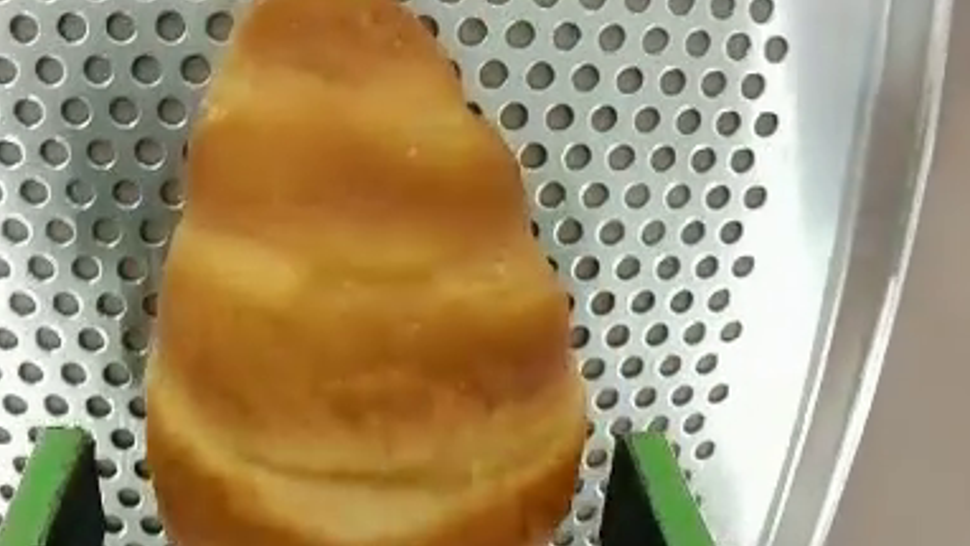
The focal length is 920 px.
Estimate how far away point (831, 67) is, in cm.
15.4
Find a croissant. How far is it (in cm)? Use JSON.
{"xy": [356, 331], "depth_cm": 11.7}
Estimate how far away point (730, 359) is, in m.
0.17
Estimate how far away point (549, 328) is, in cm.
12.6
